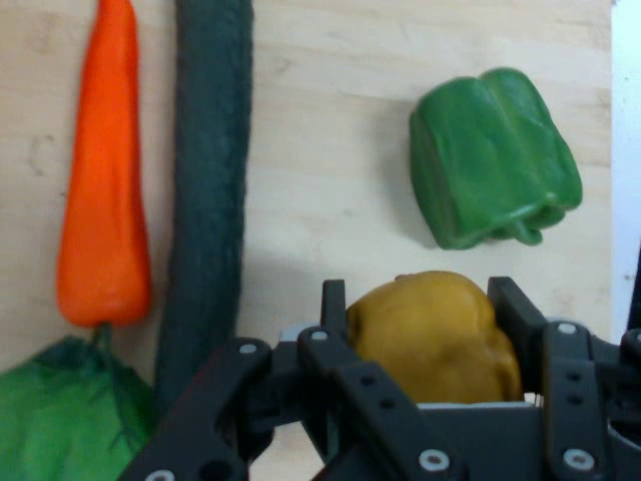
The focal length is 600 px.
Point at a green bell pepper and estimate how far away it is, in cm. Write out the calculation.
Position in the image: (492, 155)
Edge pixels: (465, 77), (513, 238)
Size in the image = sqrt((513 - 465)**2 + (238 - 77)**2) = 168 px
Real size ~ 8.1 cm
Distance = focal length * real size / size in the image = 600 * 8.1 / 168 = 28.9 cm
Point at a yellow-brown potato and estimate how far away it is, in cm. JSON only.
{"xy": [430, 333], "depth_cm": 16.6}
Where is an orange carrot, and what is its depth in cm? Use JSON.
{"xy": [100, 171], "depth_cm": 28.1}
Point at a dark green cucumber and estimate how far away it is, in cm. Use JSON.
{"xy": [208, 190], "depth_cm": 27.7}
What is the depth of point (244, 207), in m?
0.291
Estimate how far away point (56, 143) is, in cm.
31.0
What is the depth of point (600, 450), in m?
0.095
